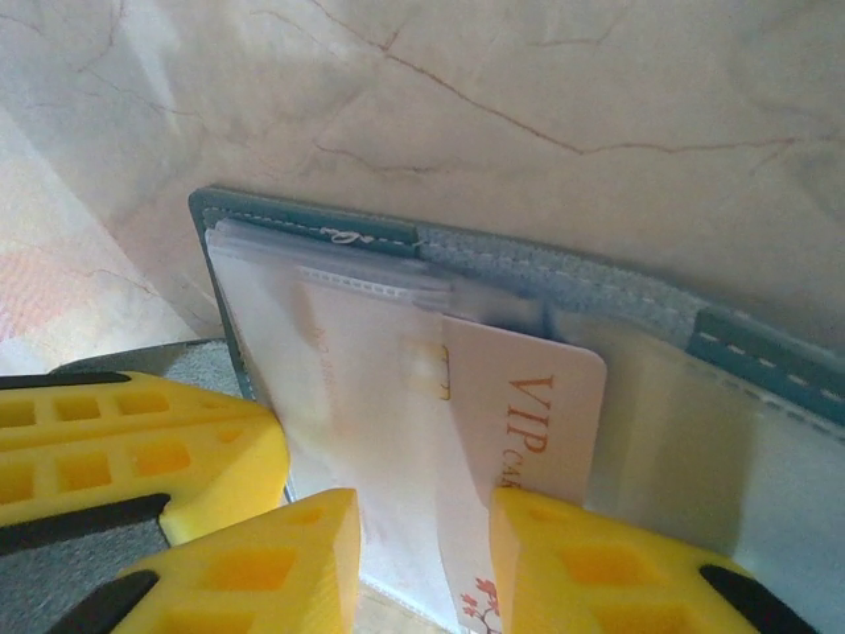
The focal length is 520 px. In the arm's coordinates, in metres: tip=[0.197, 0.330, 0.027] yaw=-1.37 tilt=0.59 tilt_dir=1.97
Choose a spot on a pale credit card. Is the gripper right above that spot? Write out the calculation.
Pale credit card: at (535, 410)
Where the gripper would land: (442, 491)
Gap right in the image ≈ 0.015 m
Gap up in the image ≈ 0.027 m
Image right, in the arm's axes = (cos(yaw), sin(yaw)) = (cos(-1.37), sin(-1.37)) = (0.199, -0.980)
Image up, in the arm's axes = (-sin(yaw), cos(yaw)) = (0.980, 0.199)
Move = gap right * image right + gap up * image up = 0.015 * (0.199, -0.980) + 0.027 * (0.980, 0.199) = (0.029, -0.009) m
Goal = tip + move = (0.197, 0.330) + (0.029, -0.009) = (0.226, 0.321) m
Distance to move = sqrt(0.029^2 + (-0.009)^2) = 0.030 m
Lined up (within 0.02 m)? 0.030 >= 0.02, so no
